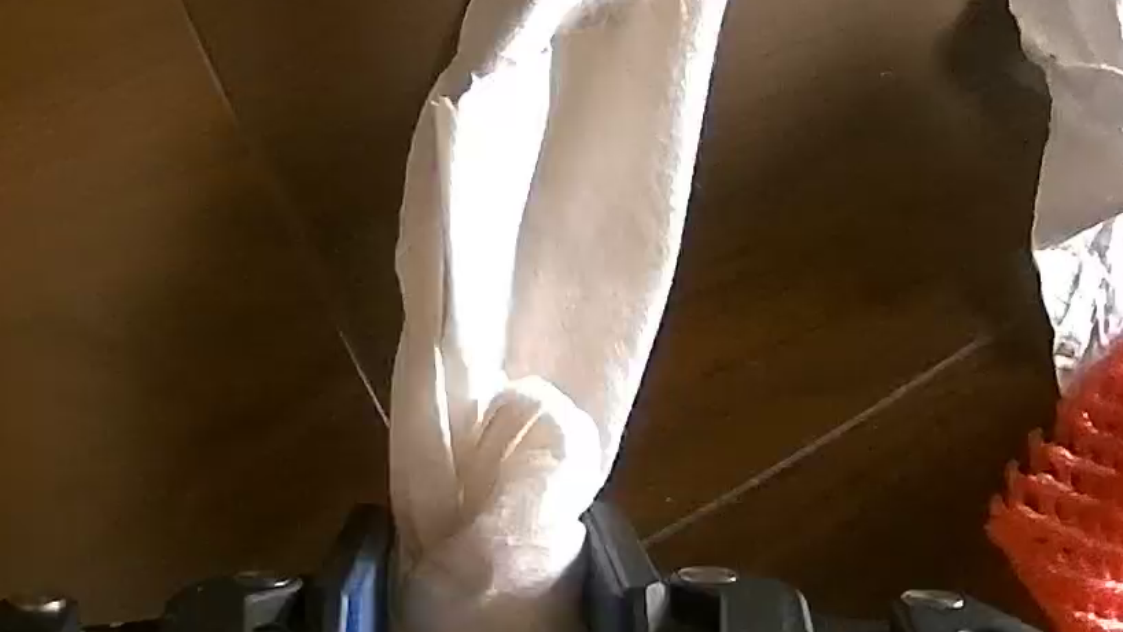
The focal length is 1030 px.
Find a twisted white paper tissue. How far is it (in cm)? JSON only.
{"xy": [559, 135], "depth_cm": 15.0}
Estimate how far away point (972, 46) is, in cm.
20.5
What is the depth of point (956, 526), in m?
0.211
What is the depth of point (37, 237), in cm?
18.7
